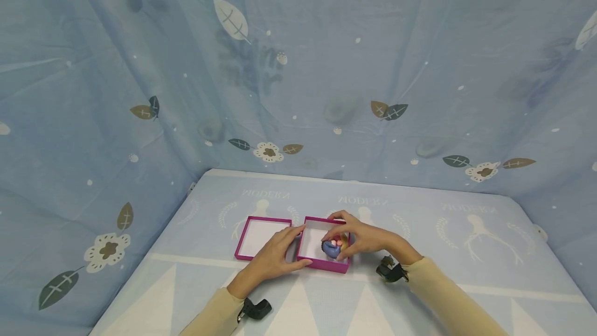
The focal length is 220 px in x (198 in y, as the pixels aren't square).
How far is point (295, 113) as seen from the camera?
567 millimetres

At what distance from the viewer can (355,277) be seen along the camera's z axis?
51.1 centimetres

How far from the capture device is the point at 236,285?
0.44m

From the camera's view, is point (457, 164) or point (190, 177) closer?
point (457, 164)

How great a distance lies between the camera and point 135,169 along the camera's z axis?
1.754 ft

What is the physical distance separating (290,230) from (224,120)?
0.38 metres

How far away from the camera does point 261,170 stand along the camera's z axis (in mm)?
752

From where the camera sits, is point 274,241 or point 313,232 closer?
point 274,241

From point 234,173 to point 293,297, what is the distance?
1.544 feet

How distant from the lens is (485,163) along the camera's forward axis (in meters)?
0.60

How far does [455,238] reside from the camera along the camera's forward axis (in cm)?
57.9

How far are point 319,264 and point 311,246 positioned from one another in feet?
0.27

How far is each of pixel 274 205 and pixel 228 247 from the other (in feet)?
0.58

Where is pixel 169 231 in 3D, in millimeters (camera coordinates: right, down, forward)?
(-362, 192, 607)

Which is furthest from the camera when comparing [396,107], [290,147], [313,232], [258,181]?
[258,181]

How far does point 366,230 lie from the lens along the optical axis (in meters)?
0.47

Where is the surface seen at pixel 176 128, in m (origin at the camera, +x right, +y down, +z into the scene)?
(-0.361, -0.129, 0.641)

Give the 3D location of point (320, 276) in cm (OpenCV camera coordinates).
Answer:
(4.7, 27.9, 51.2)

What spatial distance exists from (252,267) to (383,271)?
10.80 inches

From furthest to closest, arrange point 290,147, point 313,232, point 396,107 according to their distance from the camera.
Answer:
point 290,147
point 313,232
point 396,107

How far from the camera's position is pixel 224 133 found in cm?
65.8

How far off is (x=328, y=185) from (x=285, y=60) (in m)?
0.43

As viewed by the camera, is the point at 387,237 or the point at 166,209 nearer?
the point at 387,237
